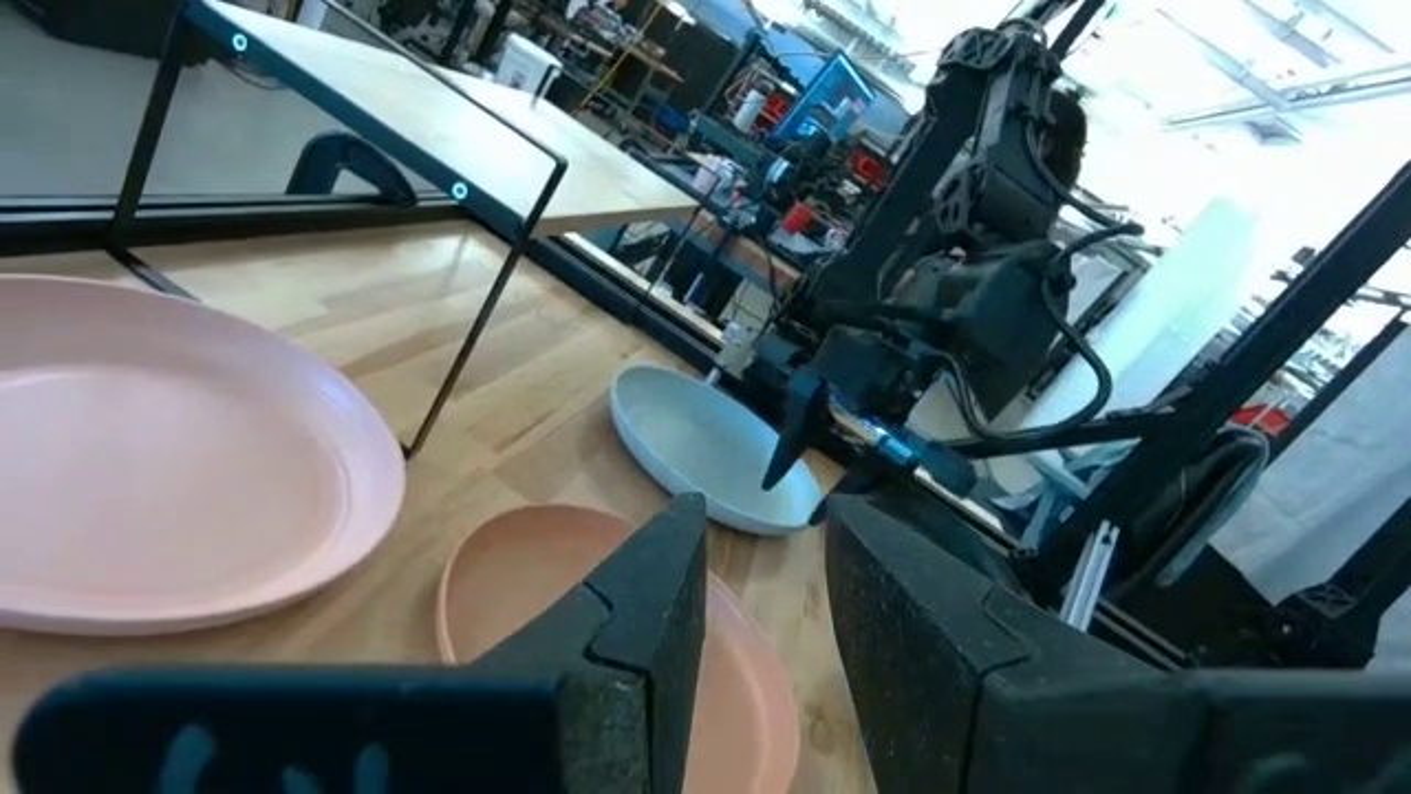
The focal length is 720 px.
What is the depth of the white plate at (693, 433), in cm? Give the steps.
Actual size ≈ 18.9 cm
Opposite edges: (613, 386), (807, 516)
Apparent size = sqrt((807 - 613)^2 + (516 - 386)^2) = 234 px
Distance from the camera = focal length * actual size / apparent size = 720 * 18.9 / 234 = 58.2 cm
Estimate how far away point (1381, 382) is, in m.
2.337
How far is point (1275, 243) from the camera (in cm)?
365.4
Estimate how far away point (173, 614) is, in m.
0.232
